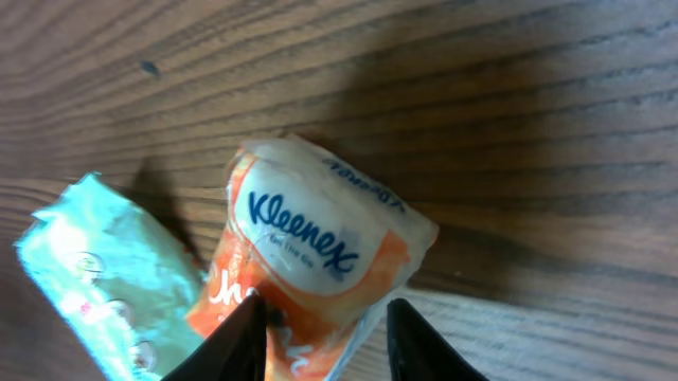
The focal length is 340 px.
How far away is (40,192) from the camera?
0.178 m

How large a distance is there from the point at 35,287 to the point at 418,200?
0.249 metres

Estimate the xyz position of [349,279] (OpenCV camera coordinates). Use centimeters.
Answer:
(0.3, 2.0, 7.5)

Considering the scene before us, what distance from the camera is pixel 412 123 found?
91mm

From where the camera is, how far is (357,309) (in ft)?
0.257

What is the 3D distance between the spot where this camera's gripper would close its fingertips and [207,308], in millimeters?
40

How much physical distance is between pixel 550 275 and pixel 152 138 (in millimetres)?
140

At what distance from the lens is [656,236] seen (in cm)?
7.6

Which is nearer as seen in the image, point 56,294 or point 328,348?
point 328,348

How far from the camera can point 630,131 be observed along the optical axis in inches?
2.85

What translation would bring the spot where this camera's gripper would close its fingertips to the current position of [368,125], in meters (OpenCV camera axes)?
(0.009, -0.053, 0.001)

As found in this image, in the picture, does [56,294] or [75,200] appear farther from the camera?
[56,294]

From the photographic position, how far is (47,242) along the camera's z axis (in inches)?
4.54

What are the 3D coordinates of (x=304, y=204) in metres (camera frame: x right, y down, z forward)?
(-0.007, 0.004, 0.078)

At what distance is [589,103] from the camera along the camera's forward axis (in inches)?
2.91

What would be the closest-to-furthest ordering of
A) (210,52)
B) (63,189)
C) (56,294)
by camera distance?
(210,52) → (56,294) → (63,189)

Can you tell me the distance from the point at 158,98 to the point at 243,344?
9.6 centimetres

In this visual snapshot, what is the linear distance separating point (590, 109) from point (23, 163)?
241 millimetres

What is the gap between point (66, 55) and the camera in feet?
0.455

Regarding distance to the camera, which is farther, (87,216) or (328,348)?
(87,216)

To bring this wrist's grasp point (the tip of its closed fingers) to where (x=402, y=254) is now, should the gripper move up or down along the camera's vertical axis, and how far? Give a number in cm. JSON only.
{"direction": "up", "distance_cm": 2.0}

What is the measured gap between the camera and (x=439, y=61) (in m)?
0.084

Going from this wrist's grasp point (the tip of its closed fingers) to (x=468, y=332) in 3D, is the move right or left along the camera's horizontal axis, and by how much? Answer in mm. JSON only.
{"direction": "right", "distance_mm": 40}

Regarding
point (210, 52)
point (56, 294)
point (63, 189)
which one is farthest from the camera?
point (63, 189)

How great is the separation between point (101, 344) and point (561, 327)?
0.543ft

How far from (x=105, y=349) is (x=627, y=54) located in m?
0.193

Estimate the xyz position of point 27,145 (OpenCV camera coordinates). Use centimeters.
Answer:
(-15.5, -2.2, 17.0)
